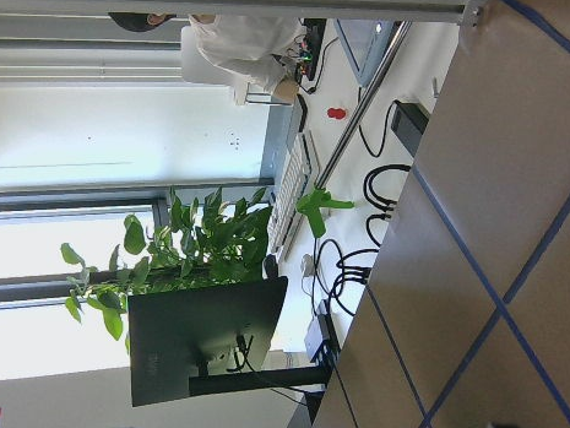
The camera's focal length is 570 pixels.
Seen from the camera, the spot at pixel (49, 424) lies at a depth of 98.7 inches.
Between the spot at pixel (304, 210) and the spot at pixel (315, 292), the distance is 12.6 inches.
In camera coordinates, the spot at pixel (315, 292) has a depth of 53.5 inches.
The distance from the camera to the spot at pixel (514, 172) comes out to 22.3 inches.
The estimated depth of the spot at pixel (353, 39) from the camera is 40.9 inches.
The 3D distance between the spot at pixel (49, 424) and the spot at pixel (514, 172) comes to 99.7 inches.
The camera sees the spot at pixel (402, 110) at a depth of 34.5 inches.
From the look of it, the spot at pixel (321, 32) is 49.3 inches from the camera.
